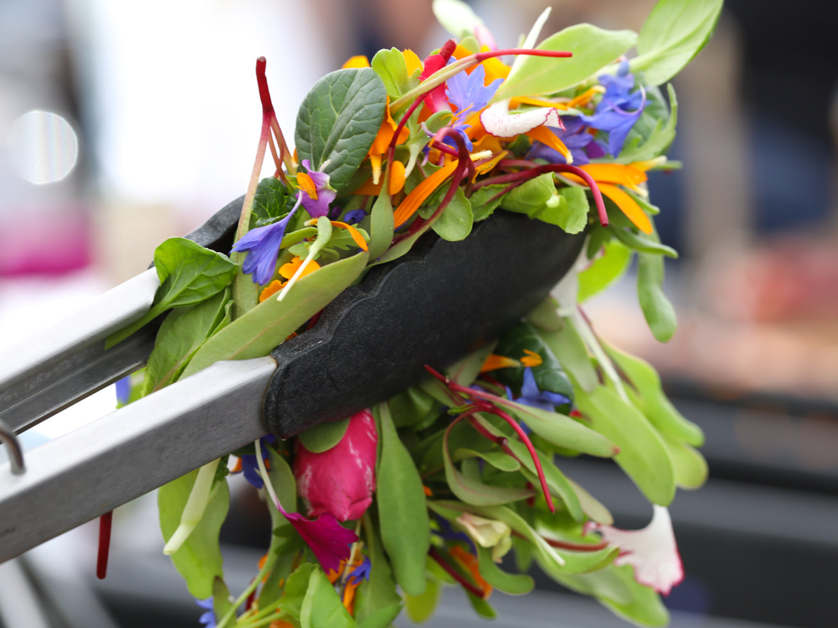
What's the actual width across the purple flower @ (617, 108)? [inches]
0.6 inches.
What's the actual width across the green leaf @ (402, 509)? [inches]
0.4 inches.
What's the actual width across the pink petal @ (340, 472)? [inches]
0.8 inches.
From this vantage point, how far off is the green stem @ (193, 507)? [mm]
267 millimetres.
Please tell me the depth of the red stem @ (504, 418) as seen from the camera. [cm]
27.5 centimetres.
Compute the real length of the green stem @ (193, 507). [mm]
25 millimetres.
